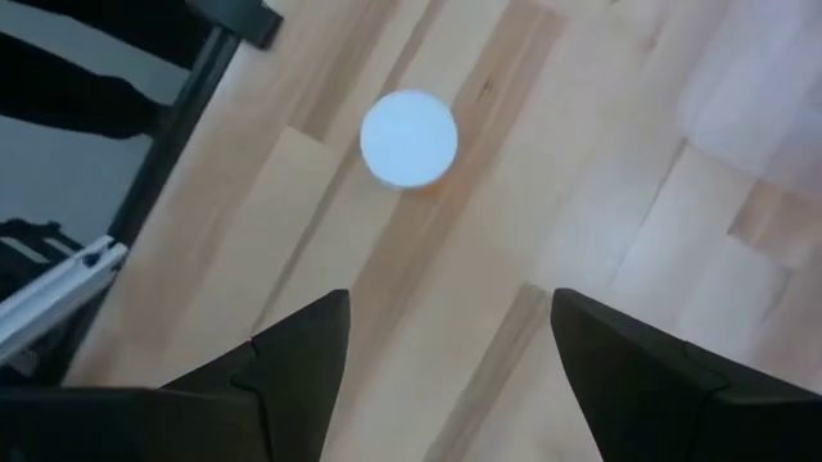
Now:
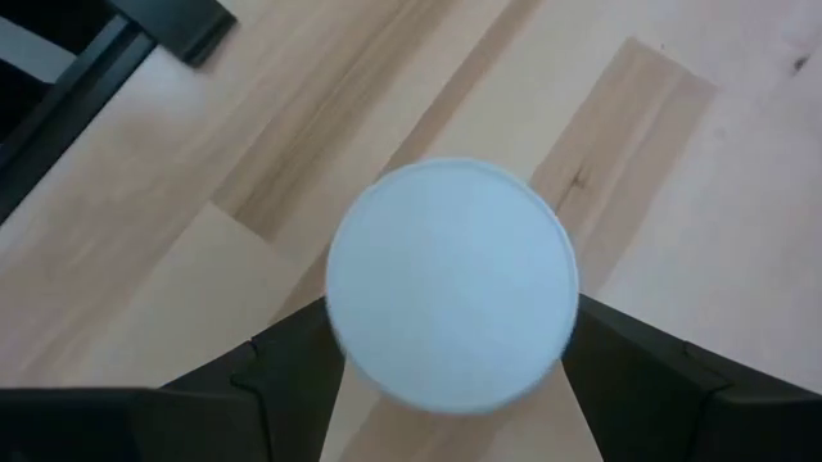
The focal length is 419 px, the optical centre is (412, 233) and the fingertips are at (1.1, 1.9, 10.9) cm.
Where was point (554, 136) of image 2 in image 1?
[472, 61]
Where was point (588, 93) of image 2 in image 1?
[490, 32]
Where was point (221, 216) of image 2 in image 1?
[294, 133]
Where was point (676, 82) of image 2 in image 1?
[542, 18]
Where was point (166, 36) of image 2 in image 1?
[245, 32]
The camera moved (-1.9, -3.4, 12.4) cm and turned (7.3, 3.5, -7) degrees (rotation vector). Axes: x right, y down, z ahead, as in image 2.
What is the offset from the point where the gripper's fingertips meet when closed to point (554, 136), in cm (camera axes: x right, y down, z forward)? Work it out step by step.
Same point in image 1: (472, 61)
Lens distortion: small
Corrected for the turn = (472, 61) rotated by (-7.3, -3.5, 7) degrees = (460, 128)
Disparity in x = 460 − 554 = -94 px
Pixels from centre = 460 − 412 = 48 px
Depth = (focal length × move right − pixels from centre × move ahead) ÷ disparity = (419 × (-1.9) − 48 × 12.4) ÷ (-94) = (-796.1 − 595.2) ÷ (-94) = -1391.3 ÷ (-94) = 14.8 cm
Right of the camera = (x − centre x) × depth ÷ focal length = (554 − 412) × 14.8 ÷ 419 = 5.0 cm
Down from the camera = (y − centre y) × depth ÷ focal length = (136 − 233) × 14.8 ÷ 419 = -3.4 cm
Offset = (right, down, depth) − fingertips = (5.0, -3.4, 14.8) − (1.1, 1.9, 10.9) = (3.9, -5.3, 3.9) cm
Between the fingers? no
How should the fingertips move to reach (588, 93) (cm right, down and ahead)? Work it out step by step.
Same point in image 1: (490, 32)
Lens distortion: small
Corrected for the turn = (490, 32) rotated by (-7.3, -3.5, 7) degrees = (480, 104)
Disparity in x = 480 − 588 = -108 px
Pixels from centre = 480 − 412 = 68 px
Depth = (focal length × move right − pixels from centre × move ahead) ÷ disparity = (419 × (-1.9) − 68 × 12.4) ÷ (-108) = (-796.1 − 843.2) ÷ (-108) = -1639.3 ÷ (-108) = 15.2 cm
Right of the camera = (x − centre x) × depth ÷ focal length = (588 − 412) × 15.2 ÷ 419 = 6.4 cm
Down from the camera = (y − centre y) × depth ÷ focal length = (93 − 233) × 15.2 ÷ 419 = -5.1 cm
Offset = (right, down, depth) − fingertips = (6.4, -5.1, 15.2) − (1.1, 1.9, 10.9) = (5.3, -7.0, 4.3) cm
Between the fingers? no
